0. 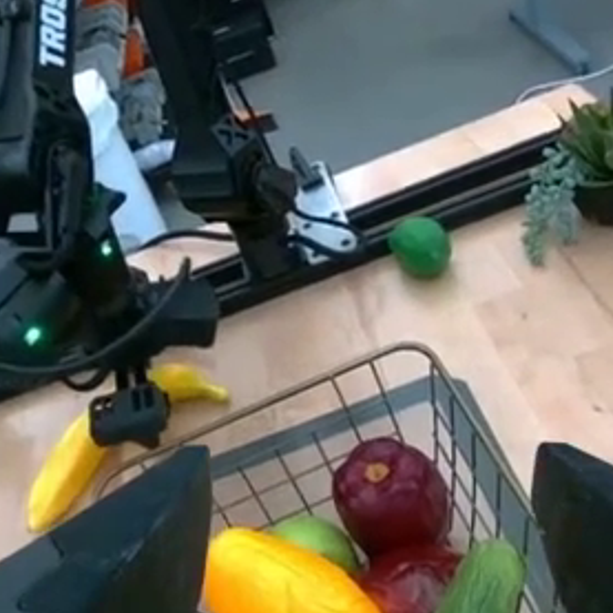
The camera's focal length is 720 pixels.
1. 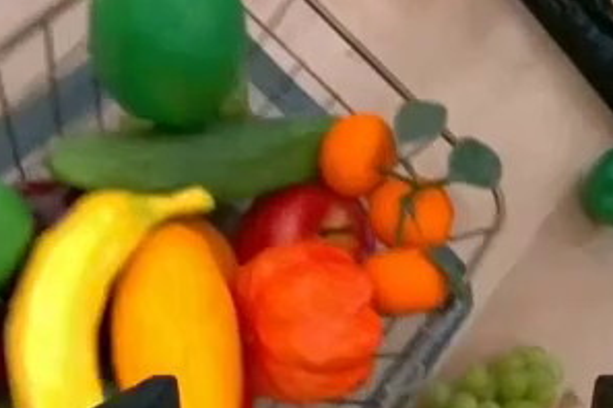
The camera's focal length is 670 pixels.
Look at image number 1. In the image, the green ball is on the left.
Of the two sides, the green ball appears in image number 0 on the right.
